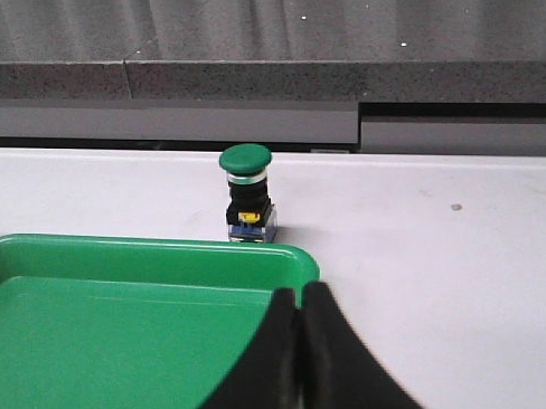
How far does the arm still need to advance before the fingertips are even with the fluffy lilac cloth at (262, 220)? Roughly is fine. I can't find the fluffy lilac cloth in this picture.
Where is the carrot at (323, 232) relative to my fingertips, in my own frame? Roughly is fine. There isn't a carrot in this view.
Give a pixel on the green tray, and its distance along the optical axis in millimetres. (109, 348), 341 millimetres
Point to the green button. (245, 193)
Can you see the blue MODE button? No
